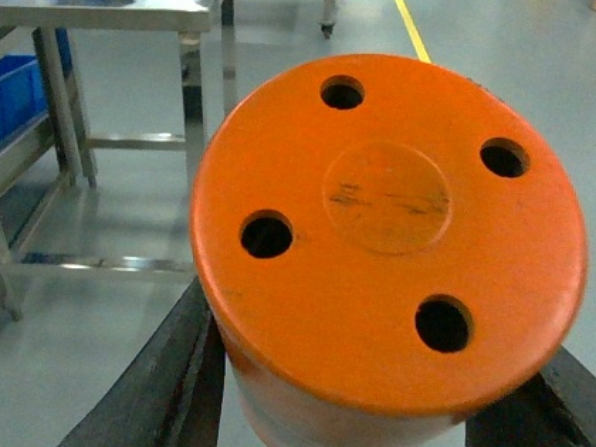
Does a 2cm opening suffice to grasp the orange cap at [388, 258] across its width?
Nope.

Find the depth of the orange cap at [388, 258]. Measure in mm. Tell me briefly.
The camera sees the orange cap at [388, 258] at a depth of 63mm.

